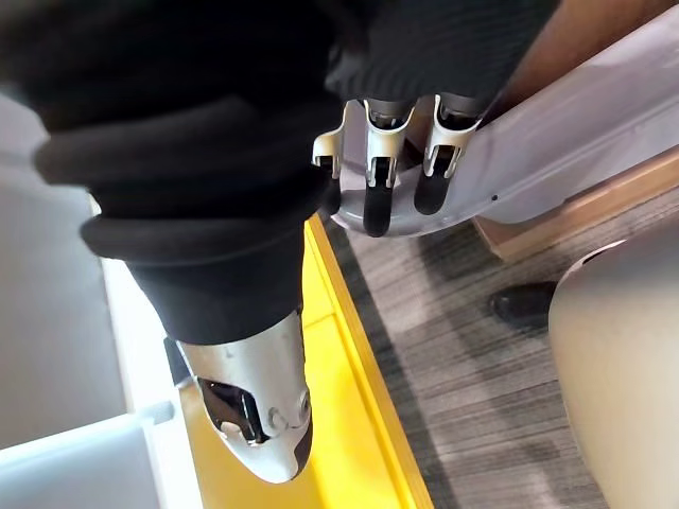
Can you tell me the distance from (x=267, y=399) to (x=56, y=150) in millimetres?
60

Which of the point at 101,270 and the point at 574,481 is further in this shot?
the point at 101,270

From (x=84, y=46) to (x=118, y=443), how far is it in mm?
1106

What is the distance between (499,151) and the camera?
0.14 metres

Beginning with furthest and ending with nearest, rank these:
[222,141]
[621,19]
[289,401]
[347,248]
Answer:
[347,248] > [621,19] > [289,401] > [222,141]

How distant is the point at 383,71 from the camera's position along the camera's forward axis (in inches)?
2.41

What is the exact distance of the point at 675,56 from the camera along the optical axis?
11.3 cm

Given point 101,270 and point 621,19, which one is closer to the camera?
point 621,19

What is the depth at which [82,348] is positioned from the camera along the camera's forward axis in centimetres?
90.2

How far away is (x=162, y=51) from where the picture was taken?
43 mm

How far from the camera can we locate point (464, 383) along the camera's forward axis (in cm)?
58.1

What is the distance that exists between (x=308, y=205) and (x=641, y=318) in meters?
0.10

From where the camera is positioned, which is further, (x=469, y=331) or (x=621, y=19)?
(x=469, y=331)

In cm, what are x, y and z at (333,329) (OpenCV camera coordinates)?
(0.4, 10.2, 52.7)

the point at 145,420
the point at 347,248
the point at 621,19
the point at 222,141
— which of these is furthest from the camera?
the point at 145,420

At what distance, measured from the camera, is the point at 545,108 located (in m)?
0.13

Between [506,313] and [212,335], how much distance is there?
58.6cm

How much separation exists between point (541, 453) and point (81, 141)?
674 millimetres

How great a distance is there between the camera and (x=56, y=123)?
1.83 inches

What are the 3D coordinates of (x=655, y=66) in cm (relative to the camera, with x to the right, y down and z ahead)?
(12.2, -7.6, 11.9)

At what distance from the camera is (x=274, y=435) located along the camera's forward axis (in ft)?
0.26

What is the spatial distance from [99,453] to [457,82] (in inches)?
43.57

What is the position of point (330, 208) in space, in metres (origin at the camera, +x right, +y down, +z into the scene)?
(0.000, -0.028, 0.155)
